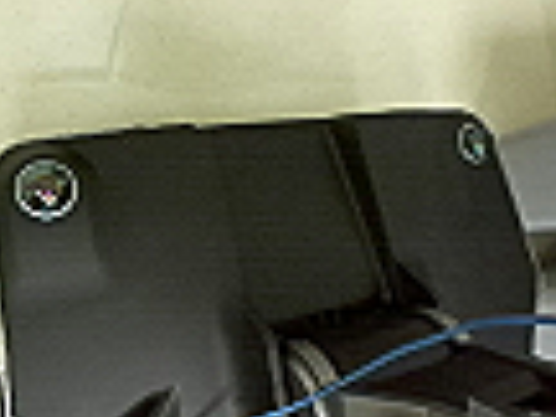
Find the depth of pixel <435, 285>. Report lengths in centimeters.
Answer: 57.3
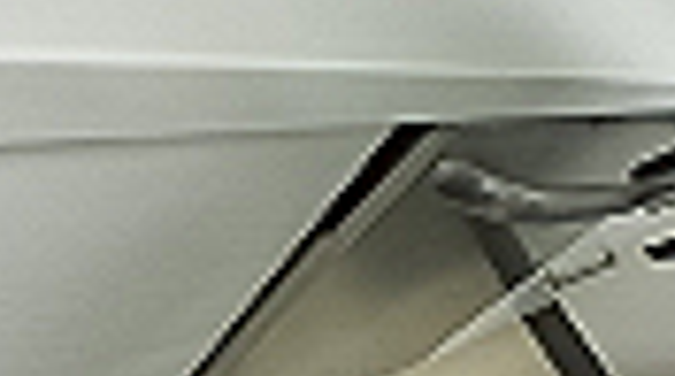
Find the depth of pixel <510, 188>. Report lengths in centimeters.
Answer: 47.5
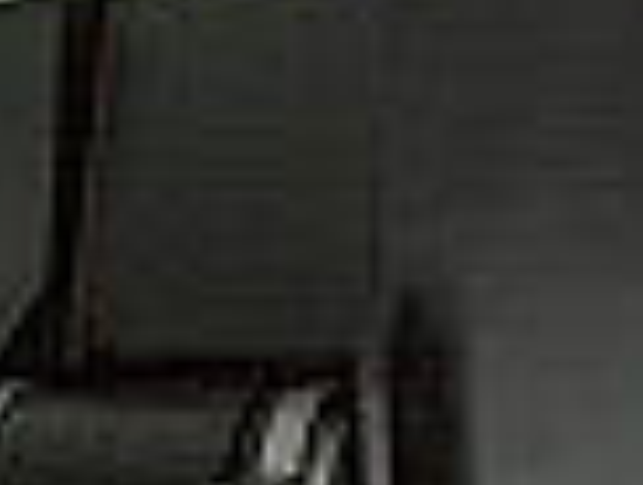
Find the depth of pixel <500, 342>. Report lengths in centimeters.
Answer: 43.1
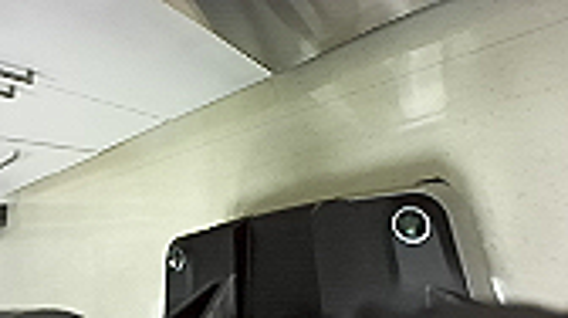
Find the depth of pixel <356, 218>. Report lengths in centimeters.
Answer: 51.7
